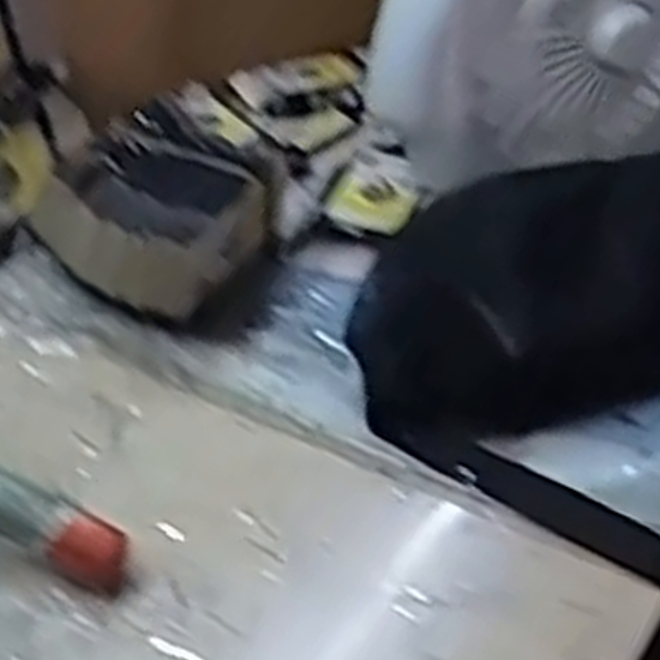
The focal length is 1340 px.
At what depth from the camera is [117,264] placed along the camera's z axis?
69.9 cm

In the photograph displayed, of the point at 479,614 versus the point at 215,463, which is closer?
the point at 479,614

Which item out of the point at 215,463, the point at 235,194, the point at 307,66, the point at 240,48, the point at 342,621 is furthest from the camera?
the point at 240,48

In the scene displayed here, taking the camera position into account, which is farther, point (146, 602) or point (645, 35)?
point (645, 35)

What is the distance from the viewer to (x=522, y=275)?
652mm

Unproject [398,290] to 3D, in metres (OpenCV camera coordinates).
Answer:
(0.034, -0.020, 0.661)

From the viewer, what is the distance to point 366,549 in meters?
0.60

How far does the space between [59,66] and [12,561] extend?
1.117ft

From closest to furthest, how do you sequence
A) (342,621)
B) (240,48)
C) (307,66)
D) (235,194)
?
(342,621), (235,194), (307,66), (240,48)

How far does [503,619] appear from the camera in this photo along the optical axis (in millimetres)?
569

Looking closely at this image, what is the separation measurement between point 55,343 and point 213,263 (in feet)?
0.32

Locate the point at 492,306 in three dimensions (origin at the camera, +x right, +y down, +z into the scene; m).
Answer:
(0.078, -0.012, 0.649)

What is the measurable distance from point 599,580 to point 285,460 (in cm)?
15.6

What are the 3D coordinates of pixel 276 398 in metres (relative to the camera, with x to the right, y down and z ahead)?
(-0.027, 0.035, 0.683)

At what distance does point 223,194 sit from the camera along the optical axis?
2.378ft

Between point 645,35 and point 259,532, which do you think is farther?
point 645,35

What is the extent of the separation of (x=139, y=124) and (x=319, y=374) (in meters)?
0.19

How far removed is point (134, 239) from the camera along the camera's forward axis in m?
0.69

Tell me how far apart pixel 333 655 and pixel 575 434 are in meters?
0.17

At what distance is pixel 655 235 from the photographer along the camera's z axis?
0.66m

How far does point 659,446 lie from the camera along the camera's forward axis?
0.63m

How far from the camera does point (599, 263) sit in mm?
654

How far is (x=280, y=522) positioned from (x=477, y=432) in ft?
0.34
